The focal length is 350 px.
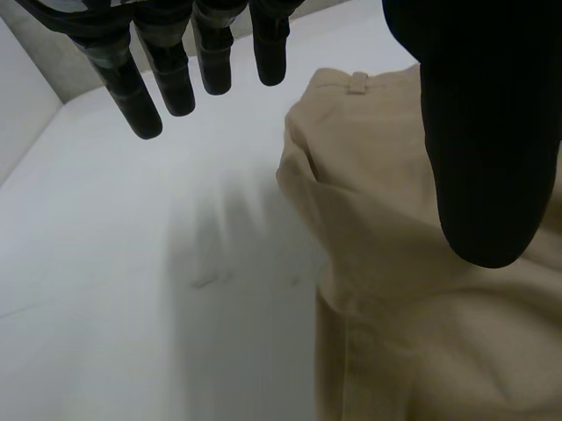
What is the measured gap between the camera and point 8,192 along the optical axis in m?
0.384

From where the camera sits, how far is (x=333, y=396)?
12.9cm

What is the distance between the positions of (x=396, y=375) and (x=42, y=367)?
0.179m

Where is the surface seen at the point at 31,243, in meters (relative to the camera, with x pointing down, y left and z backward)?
(0.025, 0.207, -0.282)

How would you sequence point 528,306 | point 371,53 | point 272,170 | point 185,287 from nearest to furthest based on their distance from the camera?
point 528,306 → point 185,287 → point 272,170 → point 371,53

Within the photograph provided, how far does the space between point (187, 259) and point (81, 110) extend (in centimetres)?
48.8

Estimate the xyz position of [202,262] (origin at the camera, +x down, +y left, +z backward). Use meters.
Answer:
(0.030, 0.048, -0.208)

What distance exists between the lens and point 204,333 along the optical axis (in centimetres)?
17.0

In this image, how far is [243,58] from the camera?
20.89 inches

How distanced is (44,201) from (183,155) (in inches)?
5.83

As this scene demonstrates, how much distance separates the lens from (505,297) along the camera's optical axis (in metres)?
0.137

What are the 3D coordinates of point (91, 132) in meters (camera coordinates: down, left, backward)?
(-0.109, 0.256, -0.461)

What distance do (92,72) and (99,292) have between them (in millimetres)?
579

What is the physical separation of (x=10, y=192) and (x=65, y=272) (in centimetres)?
22.0

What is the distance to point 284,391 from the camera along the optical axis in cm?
14.1

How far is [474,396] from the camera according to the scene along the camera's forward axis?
116 millimetres

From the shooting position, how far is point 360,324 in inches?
5.63

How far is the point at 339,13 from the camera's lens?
59.6 cm

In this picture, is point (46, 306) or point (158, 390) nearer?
point (158, 390)

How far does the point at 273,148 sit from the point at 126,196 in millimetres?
134

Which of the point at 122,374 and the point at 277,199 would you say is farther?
the point at 277,199

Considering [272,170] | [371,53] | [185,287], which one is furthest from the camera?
[371,53]

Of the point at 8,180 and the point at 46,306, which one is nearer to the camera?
the point at 46,306
